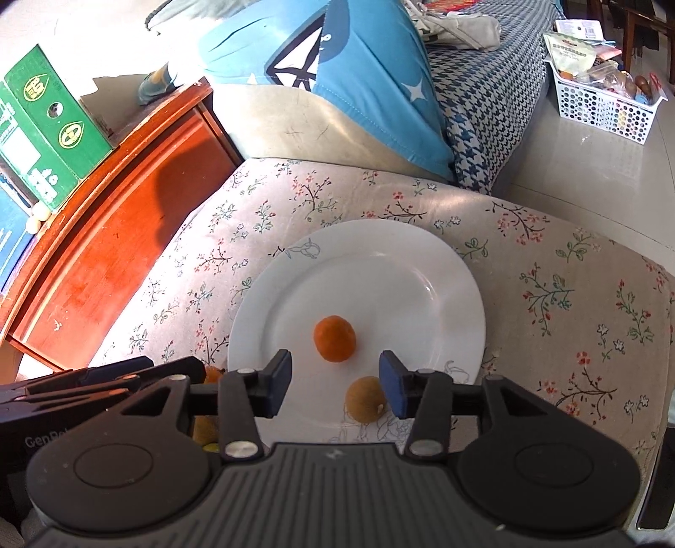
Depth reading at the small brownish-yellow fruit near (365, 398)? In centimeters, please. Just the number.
17.9

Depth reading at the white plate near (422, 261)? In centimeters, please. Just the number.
23.3

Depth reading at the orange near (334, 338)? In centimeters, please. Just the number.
21.2

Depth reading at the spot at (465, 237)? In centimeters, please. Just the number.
24.1

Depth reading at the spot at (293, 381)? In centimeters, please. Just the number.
22.8

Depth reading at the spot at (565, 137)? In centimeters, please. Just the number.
71.9

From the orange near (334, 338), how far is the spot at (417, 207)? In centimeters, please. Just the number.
14.4

